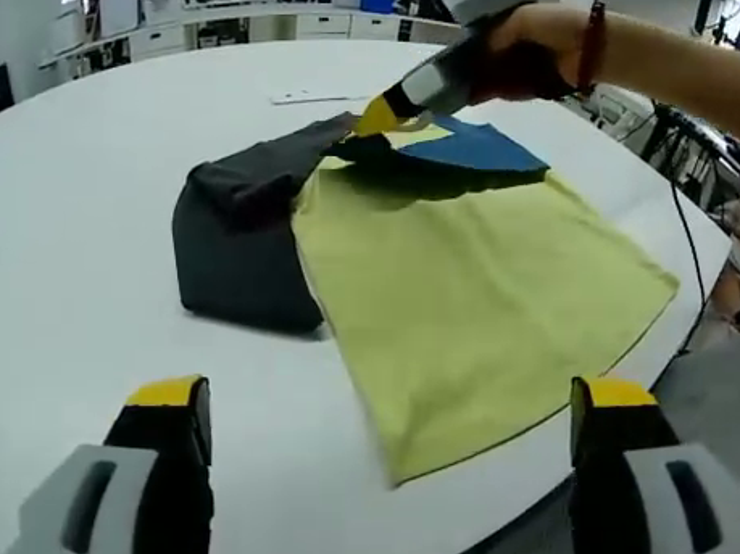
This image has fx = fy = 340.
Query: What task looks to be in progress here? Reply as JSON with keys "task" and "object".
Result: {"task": "handling or folding fabric", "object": "cloth item on a table"}
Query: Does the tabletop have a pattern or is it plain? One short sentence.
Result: The tabletop is plain white with no obvious pattern.
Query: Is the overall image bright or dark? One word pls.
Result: Bright
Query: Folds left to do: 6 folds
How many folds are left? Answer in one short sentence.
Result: There are 6 folds left to do.
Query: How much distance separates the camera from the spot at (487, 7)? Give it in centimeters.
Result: 16.3 centimetres.
